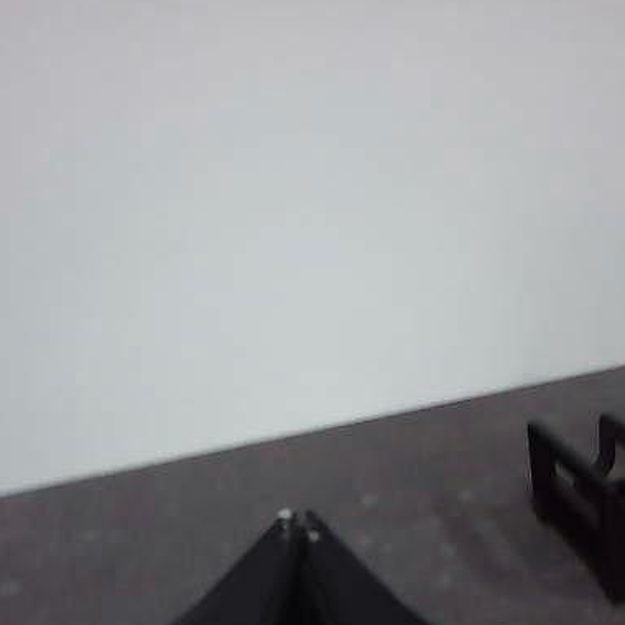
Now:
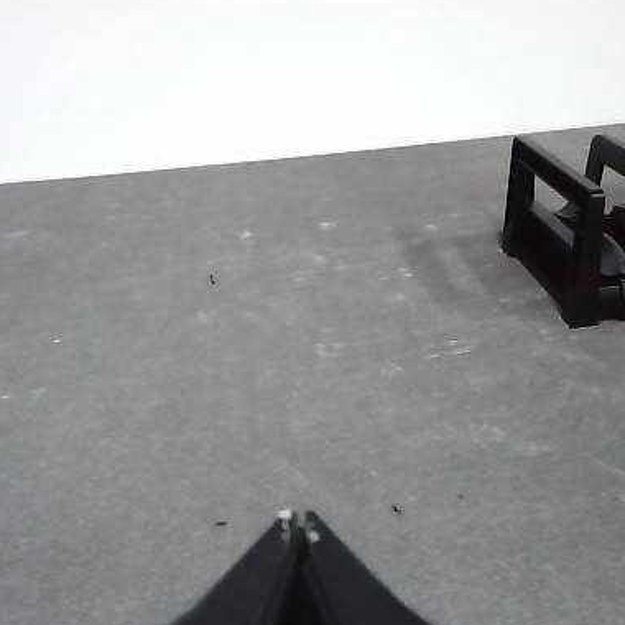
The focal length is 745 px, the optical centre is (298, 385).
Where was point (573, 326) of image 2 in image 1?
[615, 603]
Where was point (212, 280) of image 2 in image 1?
hidden
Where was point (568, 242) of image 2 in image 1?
[594, 522]
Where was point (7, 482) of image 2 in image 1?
out of view
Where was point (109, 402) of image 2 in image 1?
out of view
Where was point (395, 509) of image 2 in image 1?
out of view
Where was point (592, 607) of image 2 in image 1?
out of view
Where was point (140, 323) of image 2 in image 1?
out of view
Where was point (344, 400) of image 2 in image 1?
out of view
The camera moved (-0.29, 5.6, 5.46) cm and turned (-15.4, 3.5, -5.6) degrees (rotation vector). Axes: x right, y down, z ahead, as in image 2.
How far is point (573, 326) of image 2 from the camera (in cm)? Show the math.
In image 1: (615, 603)
Lens distortion: small
Without the rotation = (615, 603) rotated by (15.4, -3.5, 5.6) degrees = (538, 420)
Shift in y = 420 - 326 = 94 px
Pixels from centre = 420 - 385 = 35 px
Depth = (focal length * move down - pixels from centre * move ahead) / shift = (745 * 5.6 - 35 * 5.46) / 94 = (4172 - 191.1) / 94 = 3980.9 / 94 = 42.4 cm
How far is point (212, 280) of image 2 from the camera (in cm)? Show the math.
In image 1: hidden, so can't triangulate
Depth by eye ~ 51.6 cm
